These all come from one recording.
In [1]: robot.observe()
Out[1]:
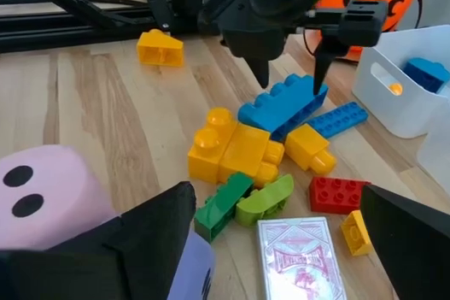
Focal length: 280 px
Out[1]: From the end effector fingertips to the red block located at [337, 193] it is 191 millimeters.
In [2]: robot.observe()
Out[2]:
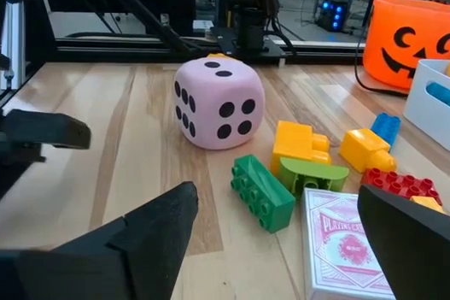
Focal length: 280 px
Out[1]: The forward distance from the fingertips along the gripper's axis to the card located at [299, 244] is 104 millimeters.
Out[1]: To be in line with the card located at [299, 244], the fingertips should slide 31 millimeters to the right.
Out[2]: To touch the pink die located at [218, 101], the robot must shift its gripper 44 millimeters to the left, 3 millimeters up and 172 millimeters forward.
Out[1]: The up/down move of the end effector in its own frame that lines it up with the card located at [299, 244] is 110 millimeters down.
